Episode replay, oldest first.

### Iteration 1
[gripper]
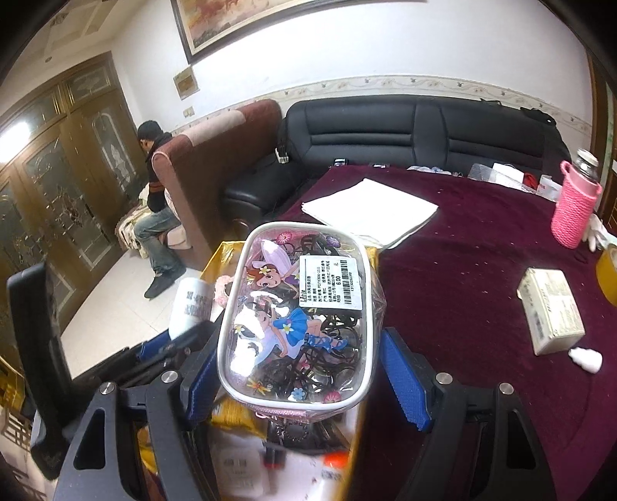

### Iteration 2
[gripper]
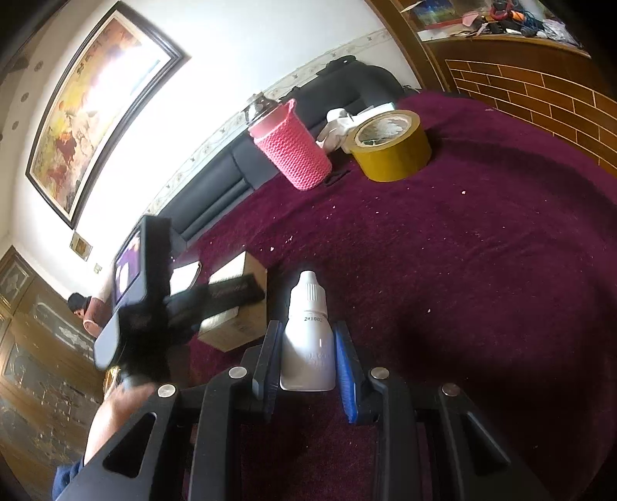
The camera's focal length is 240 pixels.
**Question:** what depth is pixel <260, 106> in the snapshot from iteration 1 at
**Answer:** 1321 millimetres

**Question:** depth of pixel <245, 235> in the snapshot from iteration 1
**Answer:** 1347 millimetres

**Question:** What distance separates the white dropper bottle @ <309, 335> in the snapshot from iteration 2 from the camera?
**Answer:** 105 millimetres

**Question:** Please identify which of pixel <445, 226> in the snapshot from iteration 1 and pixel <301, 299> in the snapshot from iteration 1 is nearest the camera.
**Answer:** Pixel <301, 299> in the snapshot from iteration 1

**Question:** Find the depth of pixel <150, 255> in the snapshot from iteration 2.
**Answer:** 152 millimetres

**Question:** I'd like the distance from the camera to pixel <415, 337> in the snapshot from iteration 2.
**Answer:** 152 millimetres

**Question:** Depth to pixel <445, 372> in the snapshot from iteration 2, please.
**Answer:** 123 millimetres

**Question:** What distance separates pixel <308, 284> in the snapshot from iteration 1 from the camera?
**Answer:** 111 millimetres

